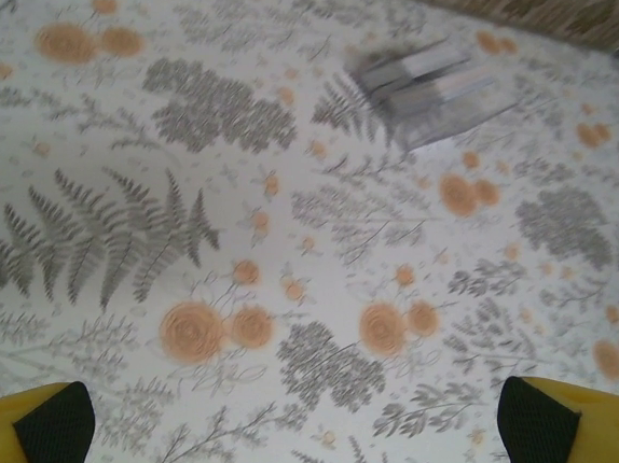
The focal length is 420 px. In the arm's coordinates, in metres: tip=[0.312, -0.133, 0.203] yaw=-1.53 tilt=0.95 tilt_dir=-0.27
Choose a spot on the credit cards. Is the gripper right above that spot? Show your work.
Credit cards: at (428, 88)
Spot straight below the gripper: (174, 425)
Gap right in the picture ≈ 0.183 m
Gap up in the picture ≈ 0.270 m
Picture right, in the arm's axes = (cos(yaw), sin(yaw)) = (cos(-1.53), sin(-1.53)) = (0.041, -0.999)
Picture up, in the arm's axes = (-sin(yaw), cos(yaw)) = (0.999, 0.041)
Move = gap right · picture right + gap up · picture up = 0.183 · (0.041, -0.999) + 0.270 · (0.999, 0.041) = (0.277, -0.172) m
Target = tip + move = (0.312, -0.133) + (0.277, -0.172) = (0.589, -0.305) m
Length of the move = √(0.277² + (-0.172)²) = 0.326 m
Lined up (within 0.02 m)? 0.326 ≥ 0.02, so no
